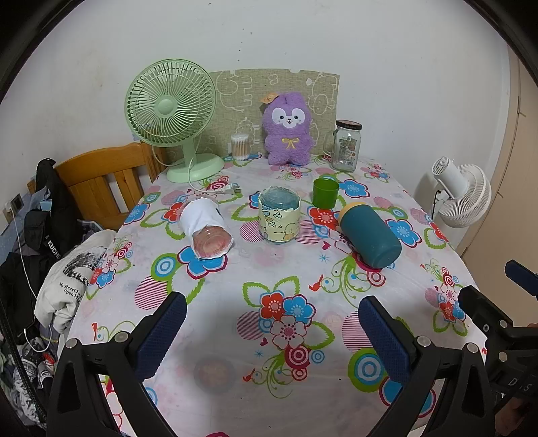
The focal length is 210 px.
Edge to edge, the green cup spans 4.8 cm.
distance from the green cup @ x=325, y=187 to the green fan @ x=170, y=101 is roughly 37.6 cm
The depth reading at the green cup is 40.6 cm.
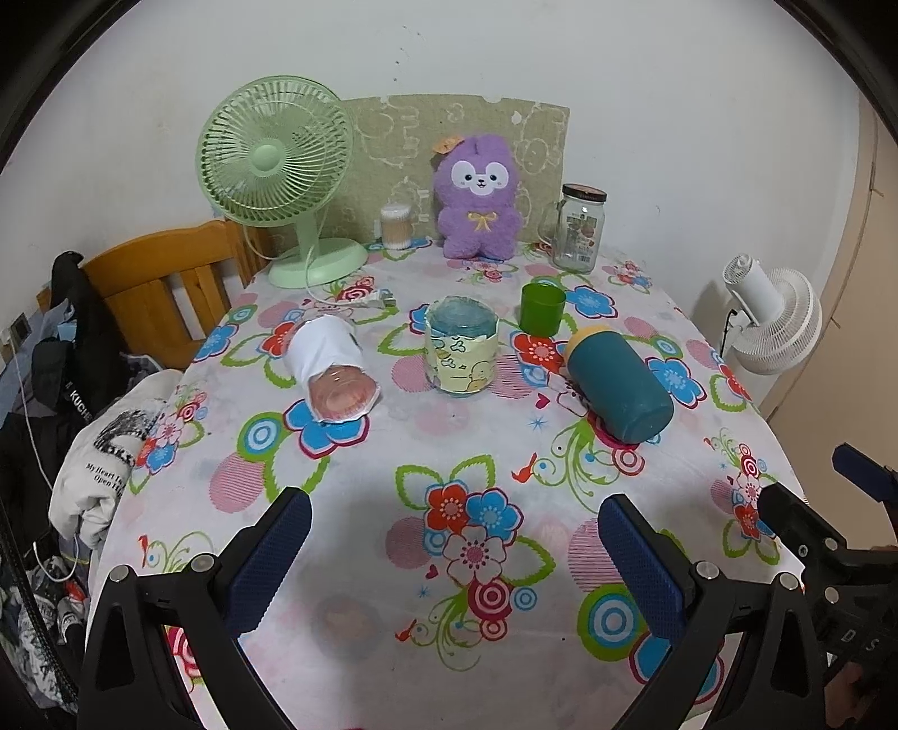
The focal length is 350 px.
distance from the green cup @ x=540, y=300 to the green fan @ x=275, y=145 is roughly 37.5 cm
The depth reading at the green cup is 38.7 cm.
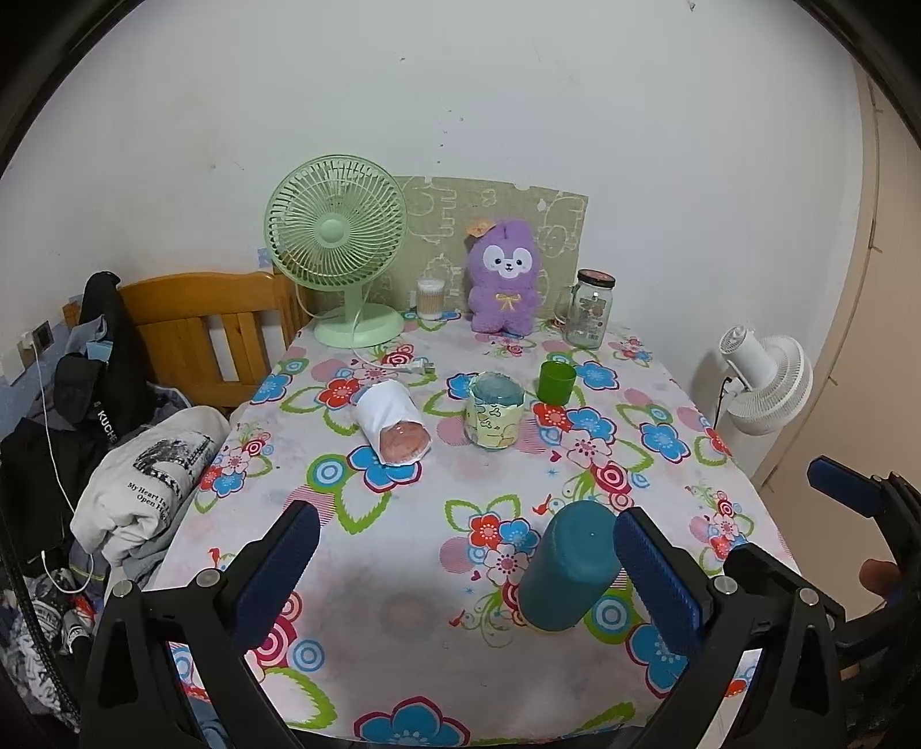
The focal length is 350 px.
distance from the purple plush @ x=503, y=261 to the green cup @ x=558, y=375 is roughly 25.1 cm
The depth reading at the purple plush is 60.6 cm.
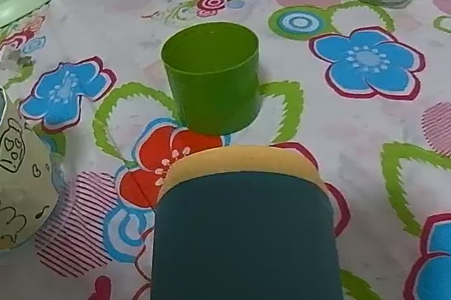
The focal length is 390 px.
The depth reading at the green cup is 21.1 cm.
